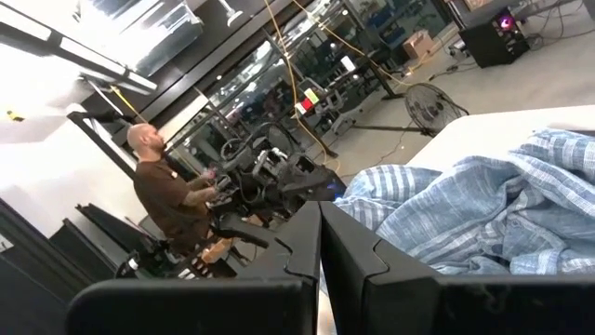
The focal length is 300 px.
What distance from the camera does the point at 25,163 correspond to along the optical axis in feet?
10.795

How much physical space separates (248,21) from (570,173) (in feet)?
15.791

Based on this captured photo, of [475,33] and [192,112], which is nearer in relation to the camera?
[475,33]

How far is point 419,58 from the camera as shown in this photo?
4.548m

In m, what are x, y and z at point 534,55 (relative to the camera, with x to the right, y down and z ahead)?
(2.176, -1.005, 2.736)

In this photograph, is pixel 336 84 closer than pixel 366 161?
No

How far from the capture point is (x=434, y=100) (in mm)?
2510

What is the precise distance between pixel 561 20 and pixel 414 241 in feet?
12.049

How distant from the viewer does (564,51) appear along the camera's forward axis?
2.437 meters

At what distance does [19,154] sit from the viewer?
10.722 ft

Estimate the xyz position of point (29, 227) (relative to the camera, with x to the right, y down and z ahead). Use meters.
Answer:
(-0.531, 0.123, 0.598)

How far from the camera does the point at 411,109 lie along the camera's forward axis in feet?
7.923

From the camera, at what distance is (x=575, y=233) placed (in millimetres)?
290

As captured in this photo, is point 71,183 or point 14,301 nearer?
point 14,301

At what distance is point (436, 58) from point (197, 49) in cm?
355.7

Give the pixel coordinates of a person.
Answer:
(167, 201)

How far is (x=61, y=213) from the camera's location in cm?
336.7

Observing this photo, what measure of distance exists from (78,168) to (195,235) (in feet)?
8.682
